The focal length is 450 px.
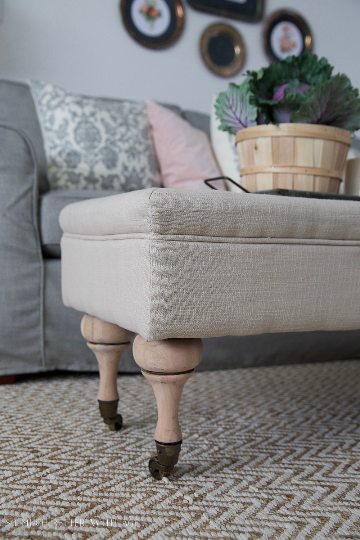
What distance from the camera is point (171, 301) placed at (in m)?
0.58

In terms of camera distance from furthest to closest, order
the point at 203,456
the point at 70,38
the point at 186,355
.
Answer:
the point at 70,38, the point at 203,456, the point at 186,355

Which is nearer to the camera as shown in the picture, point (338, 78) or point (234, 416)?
point (338, 78)

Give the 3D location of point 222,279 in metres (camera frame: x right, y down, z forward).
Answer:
(0.06, 0.01, 0.62)

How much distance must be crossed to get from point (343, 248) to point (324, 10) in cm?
269

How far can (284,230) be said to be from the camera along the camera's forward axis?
649mm

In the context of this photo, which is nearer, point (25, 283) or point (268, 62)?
point (25, 283)

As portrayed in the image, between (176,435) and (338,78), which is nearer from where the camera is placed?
(176,435)

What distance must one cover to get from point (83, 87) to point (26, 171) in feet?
3.72

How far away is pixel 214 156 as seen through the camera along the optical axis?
175cm

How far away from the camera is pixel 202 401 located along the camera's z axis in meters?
1.11

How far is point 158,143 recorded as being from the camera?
1679mm

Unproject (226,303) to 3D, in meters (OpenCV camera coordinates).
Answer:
(0.06, 0.05, 0.62)

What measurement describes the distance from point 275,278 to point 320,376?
0.86m

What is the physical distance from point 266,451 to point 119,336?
340 millimetres

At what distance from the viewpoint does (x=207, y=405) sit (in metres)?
1.08

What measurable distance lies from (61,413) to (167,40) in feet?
6.65

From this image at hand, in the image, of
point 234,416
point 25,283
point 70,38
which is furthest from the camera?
point 70,38

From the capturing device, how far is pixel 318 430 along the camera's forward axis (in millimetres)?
931

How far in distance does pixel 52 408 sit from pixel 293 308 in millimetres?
652

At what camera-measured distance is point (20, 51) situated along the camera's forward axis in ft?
6.67

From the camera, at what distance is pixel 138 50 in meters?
2.30

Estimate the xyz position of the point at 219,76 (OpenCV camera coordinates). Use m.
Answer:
(0.22, -1.07, 2.52)
